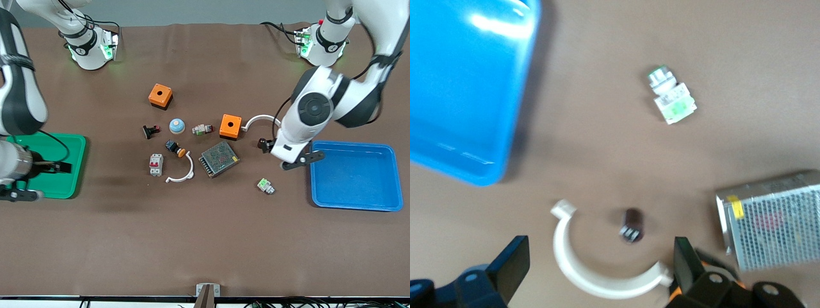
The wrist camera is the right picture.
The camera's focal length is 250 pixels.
[request] Determine the displacement, expressed in the gripper frame, that brings the fingertips to the white clamp at [584, 278].
[reply] 3.9 cm left, then 13.9 cm down, then 19.8 cm forward.
